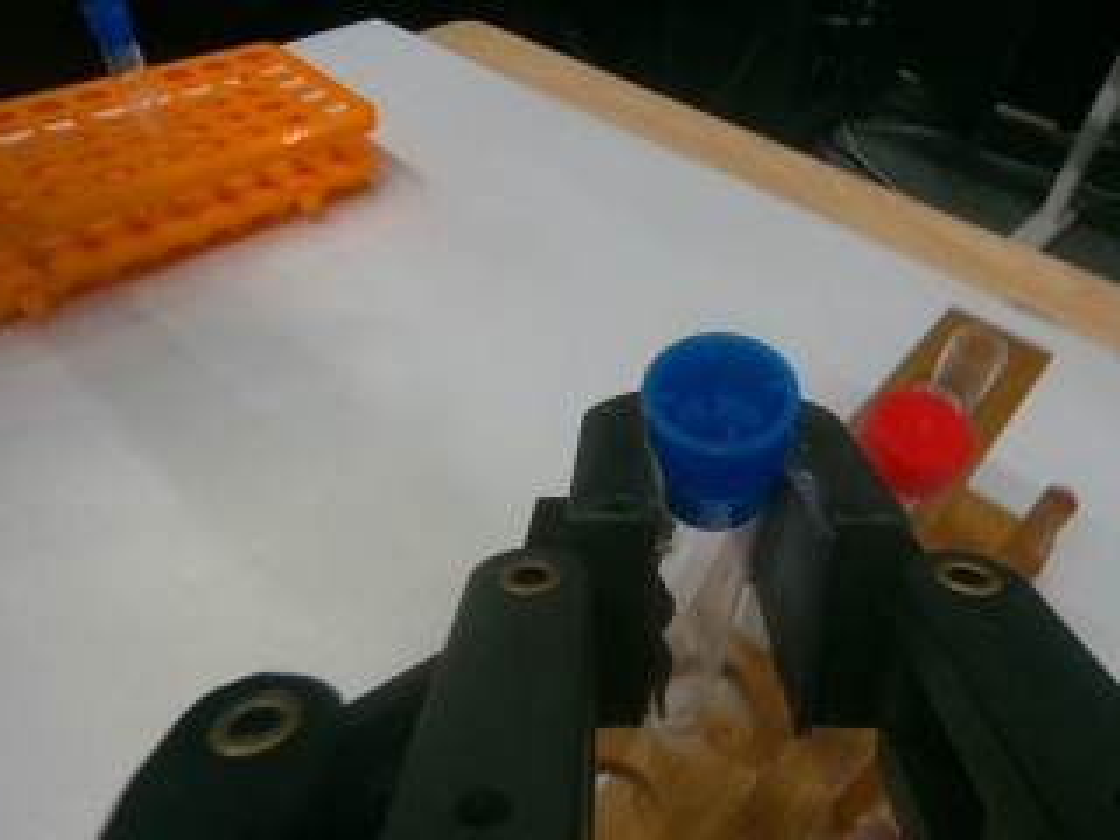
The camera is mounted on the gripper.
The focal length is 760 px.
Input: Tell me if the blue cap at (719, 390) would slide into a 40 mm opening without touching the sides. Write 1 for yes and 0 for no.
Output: 1
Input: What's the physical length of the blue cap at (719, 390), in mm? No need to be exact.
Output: 22 mm
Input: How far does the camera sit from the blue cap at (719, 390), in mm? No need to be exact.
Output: 91 mm
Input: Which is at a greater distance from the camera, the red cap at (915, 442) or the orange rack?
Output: the orange rack
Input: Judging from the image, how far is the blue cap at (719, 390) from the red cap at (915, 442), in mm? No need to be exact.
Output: 69 mm
